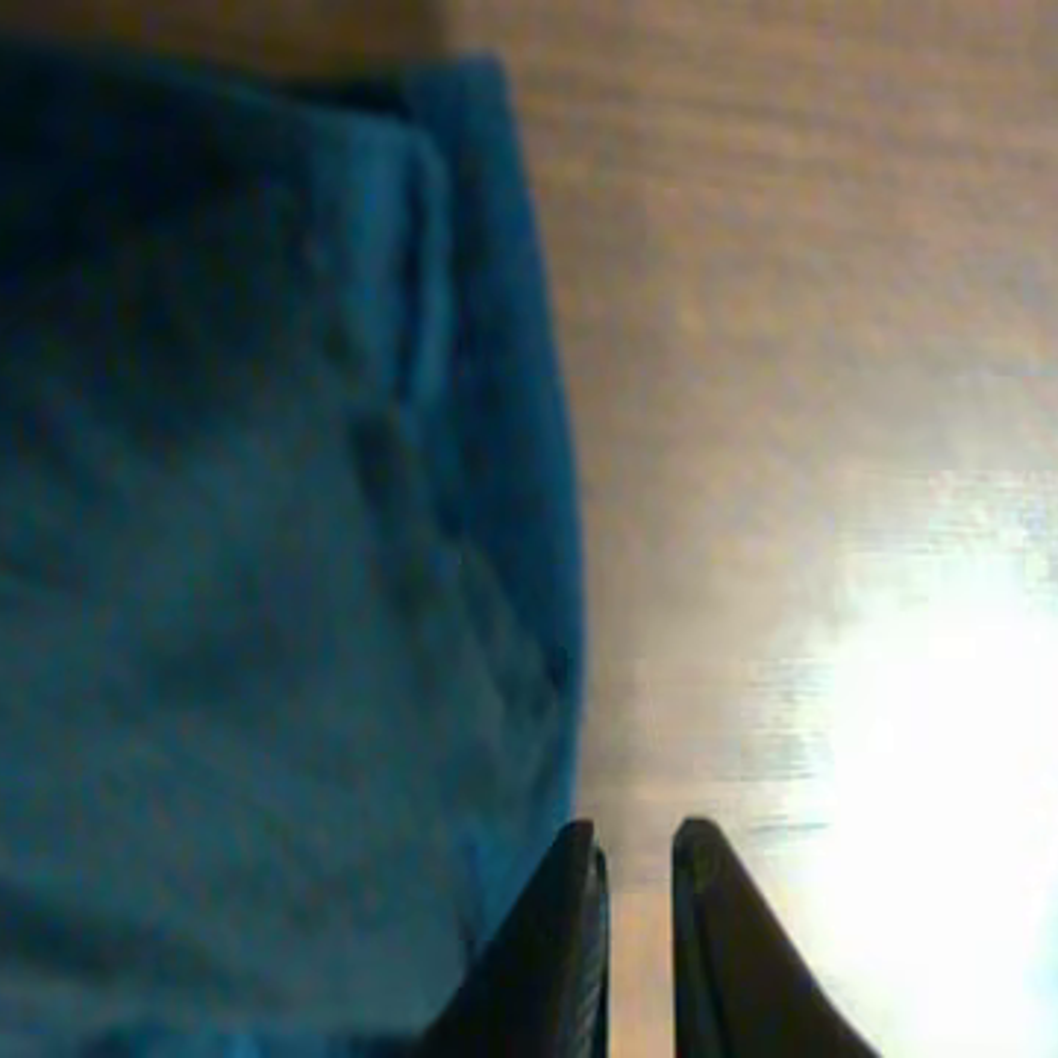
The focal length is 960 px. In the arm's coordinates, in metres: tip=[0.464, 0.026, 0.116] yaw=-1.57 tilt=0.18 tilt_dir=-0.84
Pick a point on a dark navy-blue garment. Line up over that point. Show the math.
Dark navy-blue garment: pixel (148, 559)
Spot straight below the gripper: (577, 522)
Error right in the picture ≈ -0.069 m
Error up in the picture ≈ 0.010 m, ignoring height (the point only appears below the landing spot because of the viewpoint)
Picture right, in the arm's axes = (cos(yaw), sin(yaw)) = (cos(-1.57), sin(-1.57)) = (0.001, -1.000)
Picture up, in the arm's axes = (-sin(yaw), cos(yaw)) = (1.000, 0.001)
Move = error right × picture right + error up × picture up = -0.069 × (0.001, -1.000) + 0.010 × (1.000, 0.001) = (0.010, 0.069) m
New position = tip + move = (0.464, 0.026) + (0.010, 0.069) = (0.474, 0.095) m
Length of the move = √(0.010² + 0.069²) = 0.070 m
Lined up before the move (within 0.02 m)? 0.070 ≥ 0.02, so no
